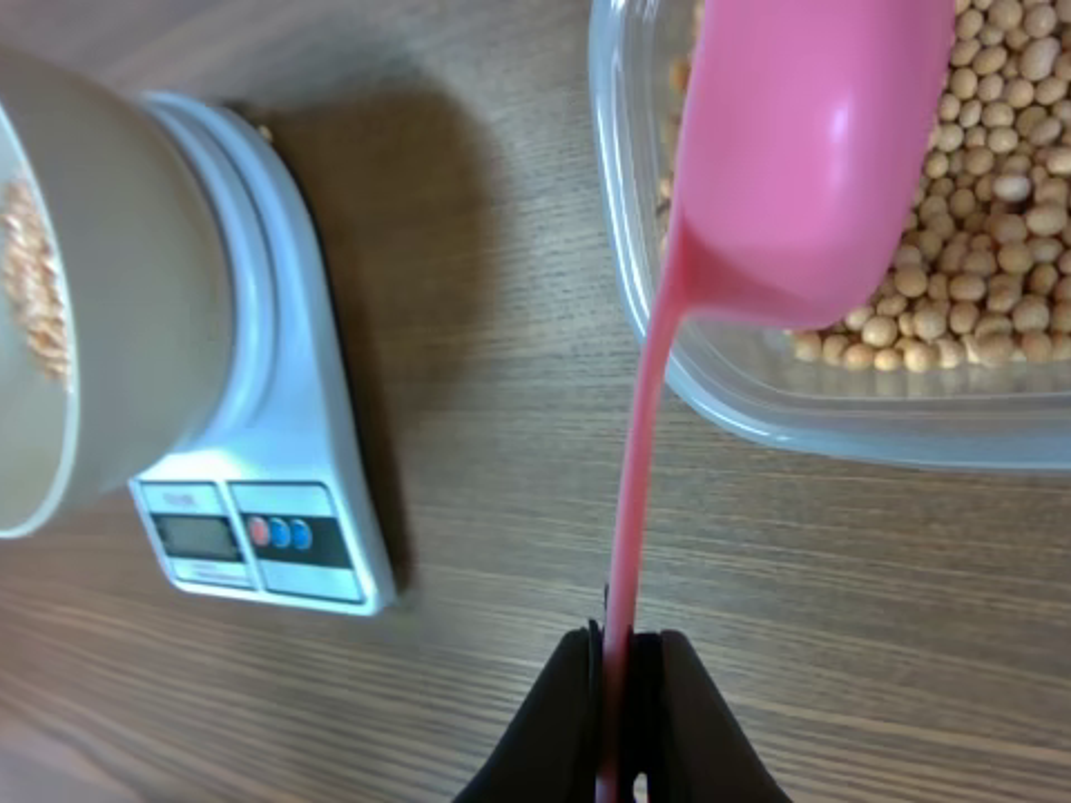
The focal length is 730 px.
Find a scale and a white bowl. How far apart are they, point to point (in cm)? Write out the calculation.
Scale: pixel (255, 500), depth ≈ 30.7 cm
White bowl: pixel (32, 444), depth ≈ 28.5 cm
Difference in the image plane ≈ 8.3 cm
Depth difference = 30.7 − 28.5 = 2.2 cm
Distance = √(difference in the image plane² + depth difference²) = √(8.3² + 2.2²) = 8.6 cm
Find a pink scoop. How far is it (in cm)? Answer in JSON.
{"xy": [819, 70], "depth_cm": 10.6}
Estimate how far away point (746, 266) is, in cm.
11.1
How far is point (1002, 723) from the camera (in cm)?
19.9
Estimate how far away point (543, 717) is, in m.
0.069
